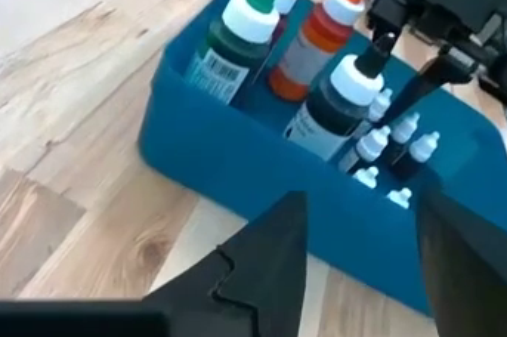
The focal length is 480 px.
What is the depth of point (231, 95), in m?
0.281
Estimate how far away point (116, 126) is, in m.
0.278
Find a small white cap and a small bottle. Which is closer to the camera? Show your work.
Small white cap: at (356, 87), depth ≈ 26.4 cm
Small bottle: at (413, 160), depth ≈ 39.0 cm
Depths: 26.4 < 39.0
Closer to the camera: small white cap
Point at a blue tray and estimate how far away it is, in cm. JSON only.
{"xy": [212, 145], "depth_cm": 24.7}
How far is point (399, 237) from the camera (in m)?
0.260
